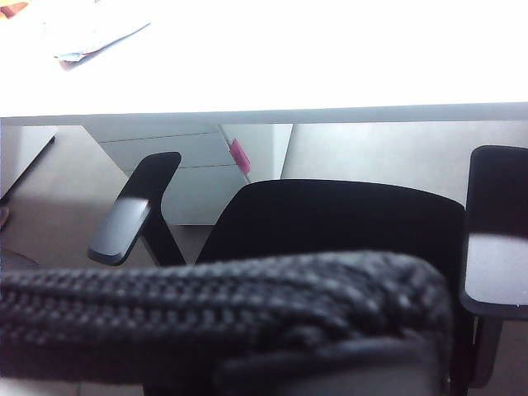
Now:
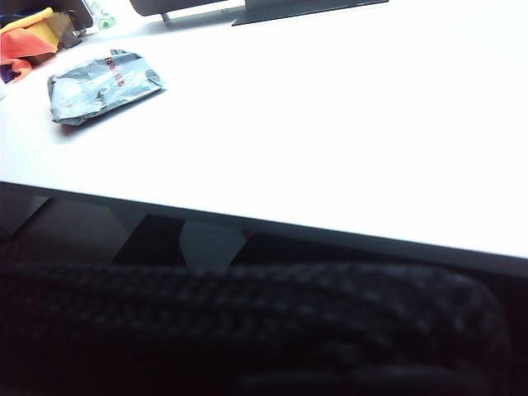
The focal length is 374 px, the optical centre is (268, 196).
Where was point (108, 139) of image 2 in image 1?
[110, 69]
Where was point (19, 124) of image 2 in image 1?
[13, 69]
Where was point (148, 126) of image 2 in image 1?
[147, 54]
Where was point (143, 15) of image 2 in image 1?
out of view
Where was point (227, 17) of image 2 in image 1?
out of view
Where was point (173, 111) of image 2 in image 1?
[168, 39]
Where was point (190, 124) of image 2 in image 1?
[187, 48]
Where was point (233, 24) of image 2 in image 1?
out of view
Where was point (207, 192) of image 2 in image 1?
[216, 97]
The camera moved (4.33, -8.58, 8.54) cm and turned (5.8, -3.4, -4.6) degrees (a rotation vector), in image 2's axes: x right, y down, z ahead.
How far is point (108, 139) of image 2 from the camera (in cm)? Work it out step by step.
Match in image 1: (110, 69)
Lens distortion: small
With the camera's turn undone = (110, 69) rotated by (-5.8, 3.4, 4.6) degrees = (148, 102)
Disparity in x = 148 - 108 = 40 px
Pixels from centre = 148 - 268 = -120 px
Depth = (focal length · move right - pixels from centre · move ahead) / disparity = (374 · 4.33 - (-120) · 8.54) / 40 = (1619.42 - (-1024.8)) / 40 = 2644.22 / 40 = 66.1 cm
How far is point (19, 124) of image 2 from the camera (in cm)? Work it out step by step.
Match in image 1: (13, 69)
Lens distortion: small
With the camera's turn undone = (13, 69) rotated by (-5.8, 3.4, 4.6) degrees = (60, 96)
Disparity in x = 60 - 19 = 41 px
Pixels from centre = 60 - 268 = -208 px
Depth = (focal length · move right - pixels from centre · move ahead) / disparity = (374 · 4.33 - (-208) · 8.54) / 41 = (1619.42 - (-1776.32)) / 41 = 3395.74 / 41 = 82.8 cm
